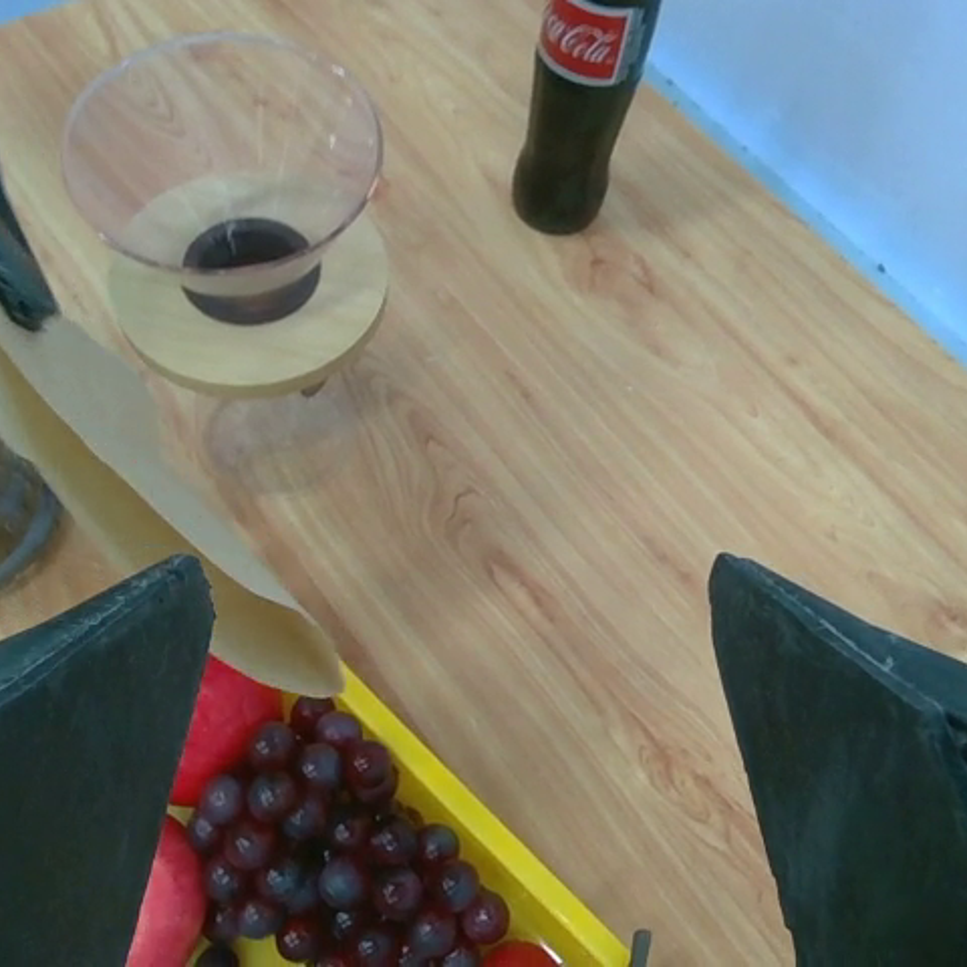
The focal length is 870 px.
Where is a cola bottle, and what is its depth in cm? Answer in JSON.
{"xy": [555, 210], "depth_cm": 57.3}
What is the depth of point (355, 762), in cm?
35.8
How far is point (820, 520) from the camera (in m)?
0.510
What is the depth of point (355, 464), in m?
0.500
